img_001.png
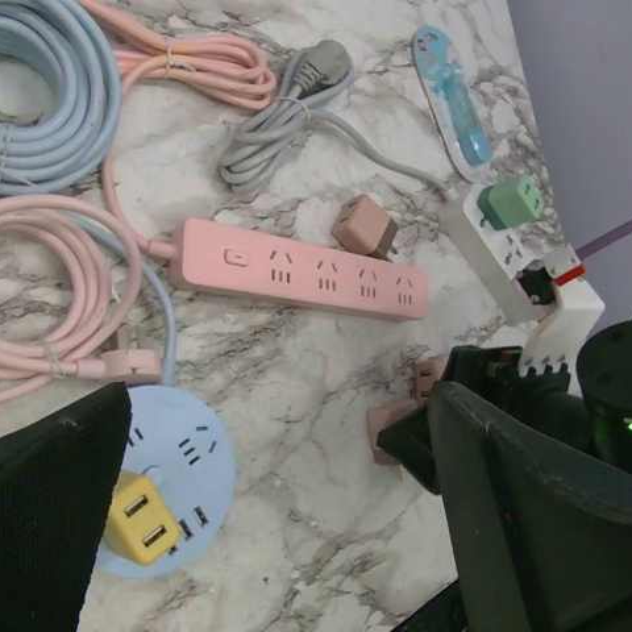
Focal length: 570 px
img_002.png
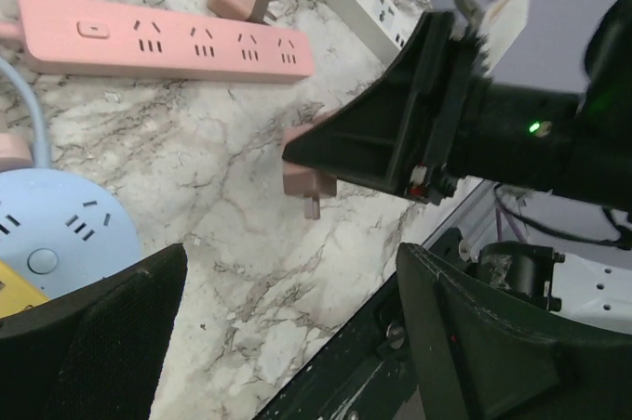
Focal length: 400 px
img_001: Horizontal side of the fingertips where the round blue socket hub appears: left
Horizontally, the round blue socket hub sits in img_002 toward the left.
